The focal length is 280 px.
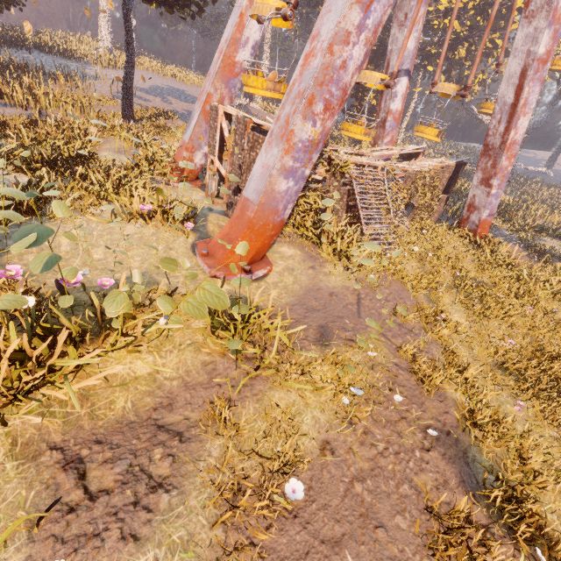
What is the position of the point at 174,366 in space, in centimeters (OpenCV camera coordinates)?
(-216, 177, 573)

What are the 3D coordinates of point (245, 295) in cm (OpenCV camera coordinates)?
(-103, 45, 830)

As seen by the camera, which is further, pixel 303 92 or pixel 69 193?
pixel 69 193

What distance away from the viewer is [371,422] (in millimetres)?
5324

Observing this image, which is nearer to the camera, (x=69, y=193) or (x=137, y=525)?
(x=137, y=525)

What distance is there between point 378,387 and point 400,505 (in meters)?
2.07

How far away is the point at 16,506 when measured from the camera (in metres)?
3.30

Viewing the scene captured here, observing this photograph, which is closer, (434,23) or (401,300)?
(401,300)

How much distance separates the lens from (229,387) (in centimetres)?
500

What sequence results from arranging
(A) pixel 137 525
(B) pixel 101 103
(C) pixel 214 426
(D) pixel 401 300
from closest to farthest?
(A) pixel 137 525, (C) pixel 214 426, (D) pixel 401 300, (B) pixel 101 103

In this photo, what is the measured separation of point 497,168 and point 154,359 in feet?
56.3

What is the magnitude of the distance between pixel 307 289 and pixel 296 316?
62.2 inches

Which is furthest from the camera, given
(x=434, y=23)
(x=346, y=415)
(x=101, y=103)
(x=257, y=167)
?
(x=434, y=23)

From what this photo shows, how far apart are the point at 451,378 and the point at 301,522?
5038mm

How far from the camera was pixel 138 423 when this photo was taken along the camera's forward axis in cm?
475

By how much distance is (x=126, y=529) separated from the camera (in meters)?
3.28

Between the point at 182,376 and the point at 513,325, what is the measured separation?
11092 mm

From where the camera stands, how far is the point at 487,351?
8.62 meters

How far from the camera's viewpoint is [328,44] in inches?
279

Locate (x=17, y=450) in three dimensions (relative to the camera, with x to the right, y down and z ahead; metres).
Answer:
(-3.58, 2.31, 3.81)

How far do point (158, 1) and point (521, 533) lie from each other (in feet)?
95.9

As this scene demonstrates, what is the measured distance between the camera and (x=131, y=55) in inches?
696

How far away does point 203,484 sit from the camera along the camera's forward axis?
12.8ft
